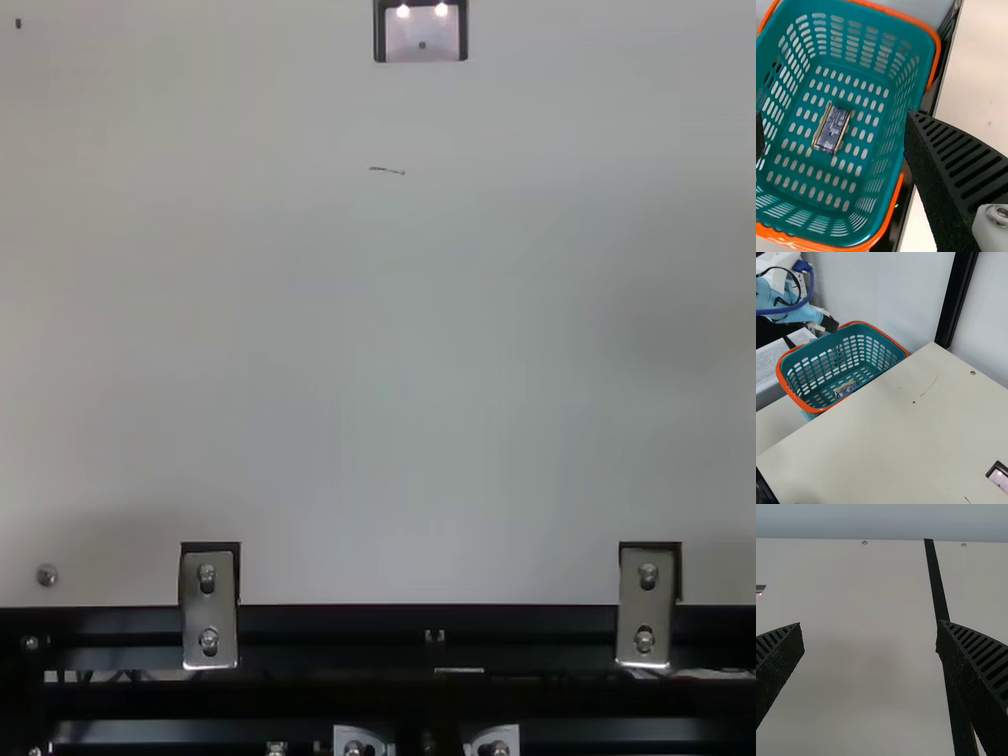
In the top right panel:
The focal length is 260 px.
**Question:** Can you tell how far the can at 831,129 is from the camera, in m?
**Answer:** 0.49 meters

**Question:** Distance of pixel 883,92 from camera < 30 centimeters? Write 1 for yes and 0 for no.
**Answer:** 0

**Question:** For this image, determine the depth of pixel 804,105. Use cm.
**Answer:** 56 centimeters

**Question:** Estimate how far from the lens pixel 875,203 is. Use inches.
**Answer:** 14 inches

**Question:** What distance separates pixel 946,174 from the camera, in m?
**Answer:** 0.09 meters

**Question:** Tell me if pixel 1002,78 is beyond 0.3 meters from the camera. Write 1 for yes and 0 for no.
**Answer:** 1

